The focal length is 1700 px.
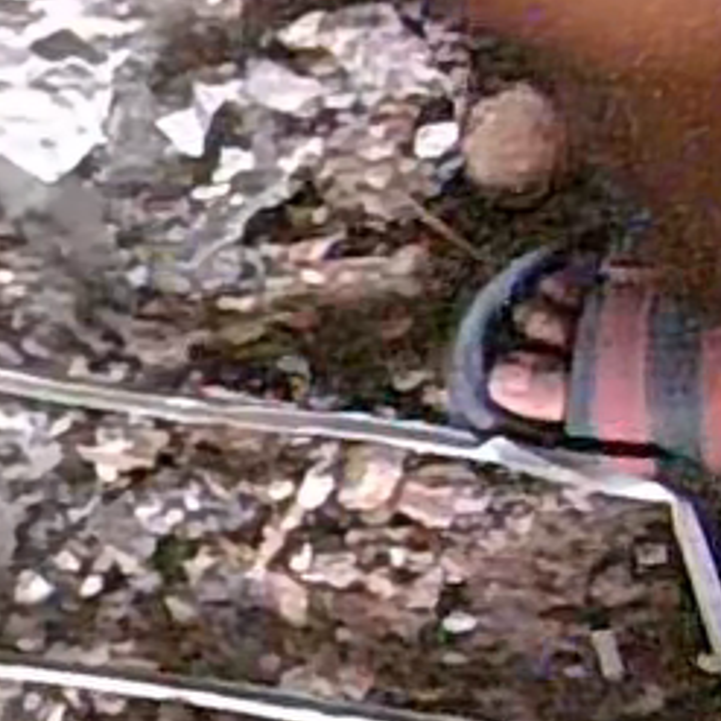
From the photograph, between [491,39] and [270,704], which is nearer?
[270,704]

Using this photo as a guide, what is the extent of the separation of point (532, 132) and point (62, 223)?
205 mm

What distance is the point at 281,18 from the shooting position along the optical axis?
0.777 metres

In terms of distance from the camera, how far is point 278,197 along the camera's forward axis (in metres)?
0.743

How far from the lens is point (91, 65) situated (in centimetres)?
73.7

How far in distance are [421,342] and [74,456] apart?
153 mm

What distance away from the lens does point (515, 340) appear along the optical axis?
2.327 feet

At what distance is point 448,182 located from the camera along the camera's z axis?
2.462 ft

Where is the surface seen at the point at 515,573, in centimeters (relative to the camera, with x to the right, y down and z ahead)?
(6.3, 8.7, 69.2)

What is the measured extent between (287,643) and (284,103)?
239 mm

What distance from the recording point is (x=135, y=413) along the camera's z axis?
0.693 m

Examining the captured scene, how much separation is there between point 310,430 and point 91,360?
0.099m

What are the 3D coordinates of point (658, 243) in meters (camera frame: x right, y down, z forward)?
(0.122, -0.048, 0.709)

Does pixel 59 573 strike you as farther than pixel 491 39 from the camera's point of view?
No

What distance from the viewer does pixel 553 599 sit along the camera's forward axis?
27.13 inches

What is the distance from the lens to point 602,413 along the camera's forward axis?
692 mm

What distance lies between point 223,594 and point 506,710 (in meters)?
0.123

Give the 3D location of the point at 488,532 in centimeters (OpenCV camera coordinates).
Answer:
(5.3, 7.1, 69.6)

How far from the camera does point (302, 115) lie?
0.756 metres

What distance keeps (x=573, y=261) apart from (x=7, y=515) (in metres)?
0.256

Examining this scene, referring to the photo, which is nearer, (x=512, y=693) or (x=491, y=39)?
(x=512, y=693)
